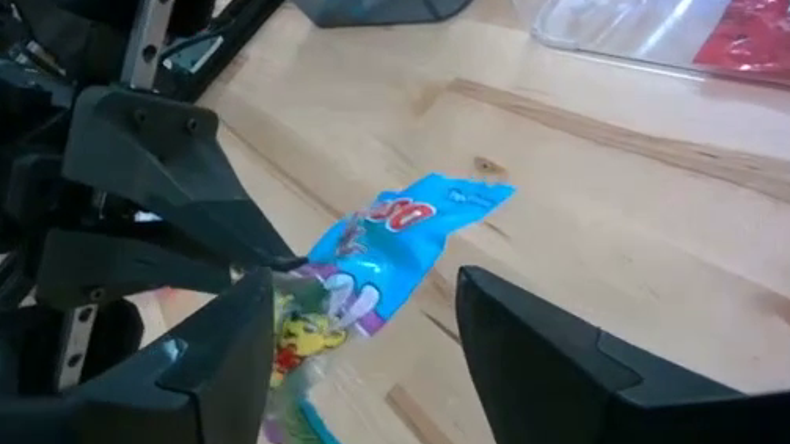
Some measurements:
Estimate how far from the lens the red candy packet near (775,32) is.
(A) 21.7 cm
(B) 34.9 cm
(A)
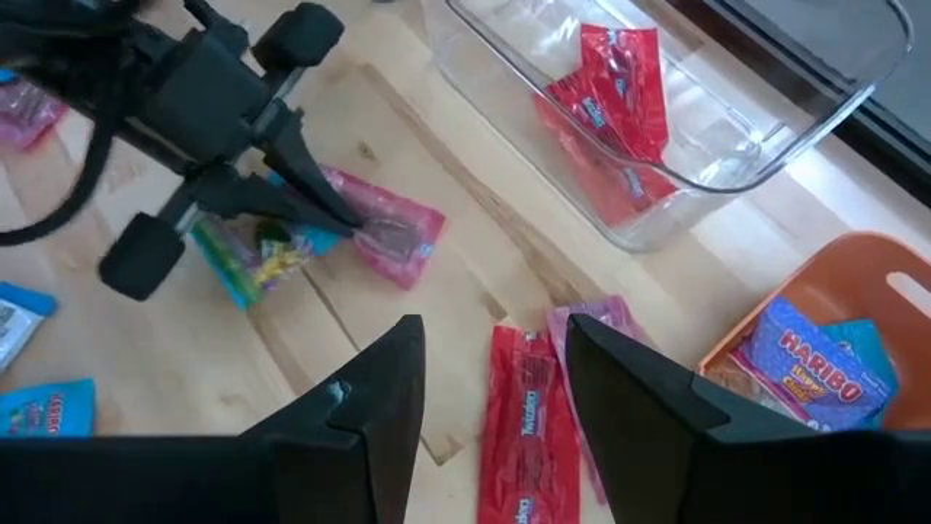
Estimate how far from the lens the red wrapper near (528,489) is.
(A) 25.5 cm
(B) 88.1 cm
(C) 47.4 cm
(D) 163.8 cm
(A)
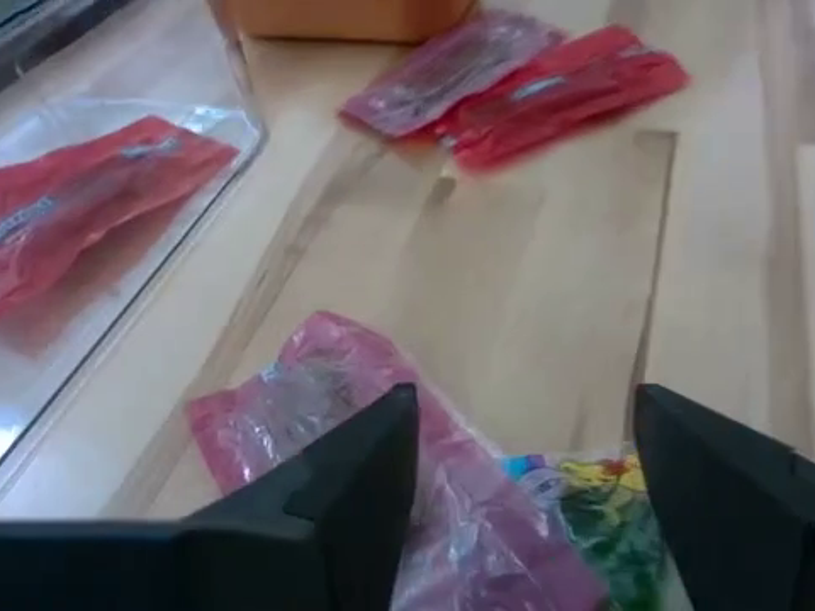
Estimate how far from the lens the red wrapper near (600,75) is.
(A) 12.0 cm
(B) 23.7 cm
(B)
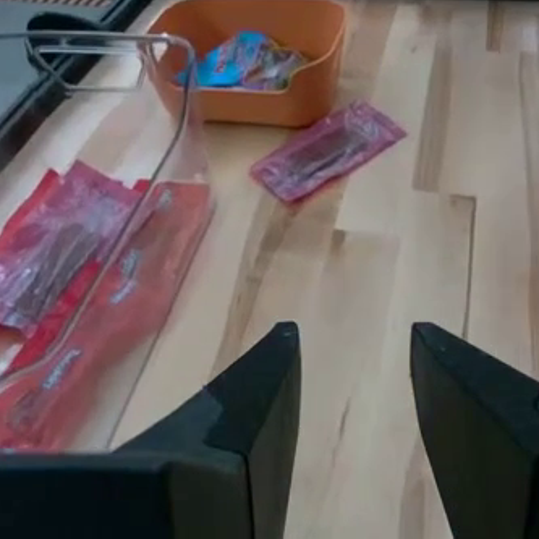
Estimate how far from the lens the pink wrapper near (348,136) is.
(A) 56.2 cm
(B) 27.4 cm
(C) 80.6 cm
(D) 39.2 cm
(D)
